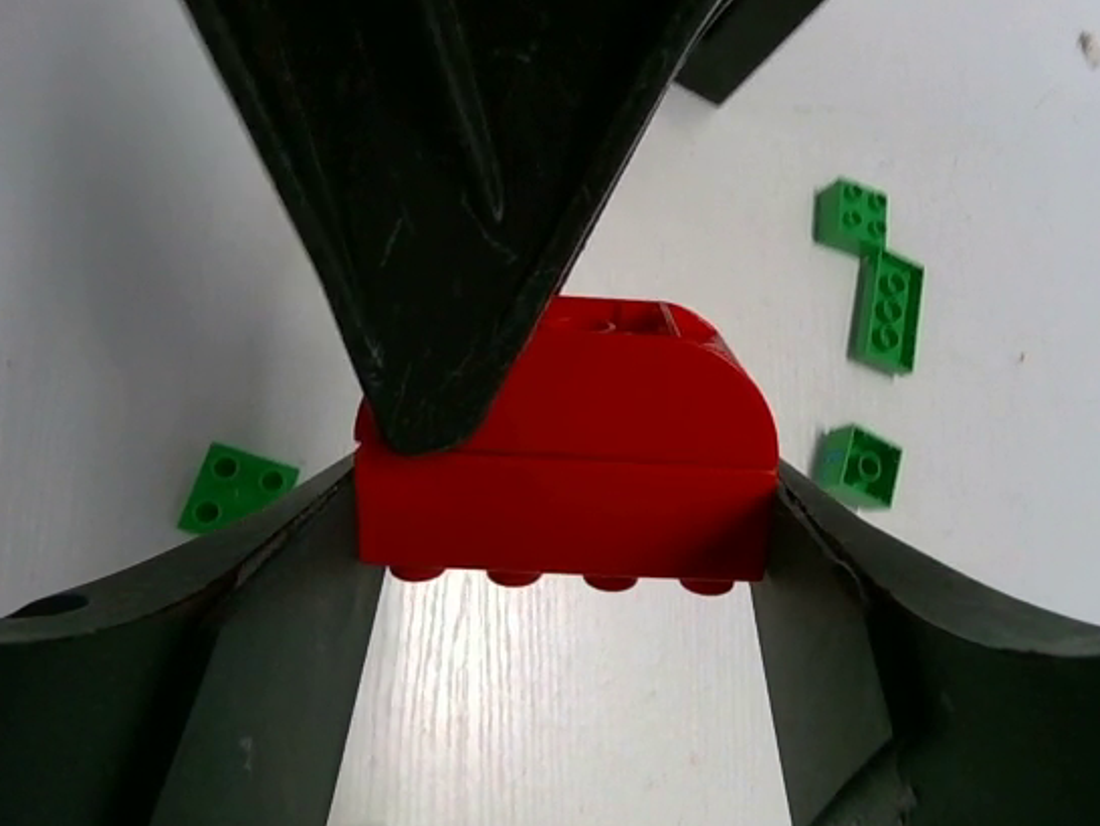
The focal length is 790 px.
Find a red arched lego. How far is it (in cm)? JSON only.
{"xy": [616, 467], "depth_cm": 11.6}
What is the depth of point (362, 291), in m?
0.099
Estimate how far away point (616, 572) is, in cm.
12.1
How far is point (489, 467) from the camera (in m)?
0.116
